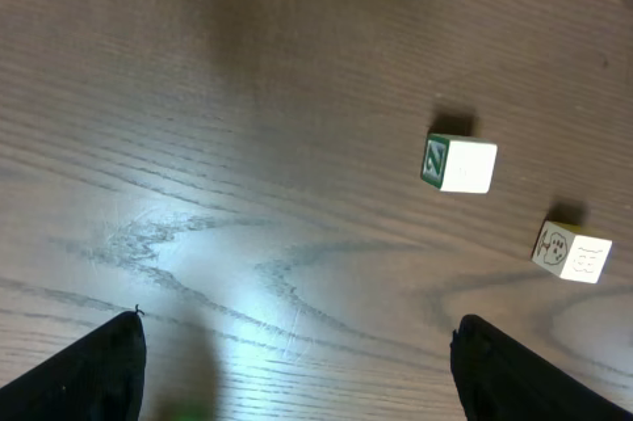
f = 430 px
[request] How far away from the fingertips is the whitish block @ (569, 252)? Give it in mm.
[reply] 243
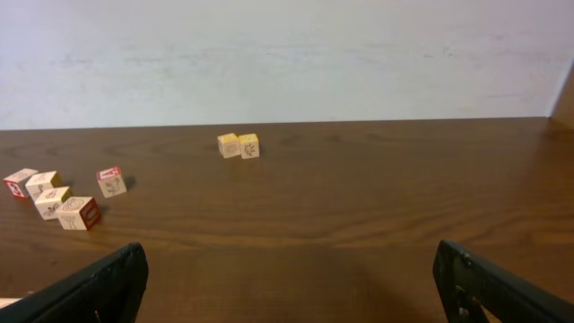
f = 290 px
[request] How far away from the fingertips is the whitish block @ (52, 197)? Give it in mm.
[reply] 392
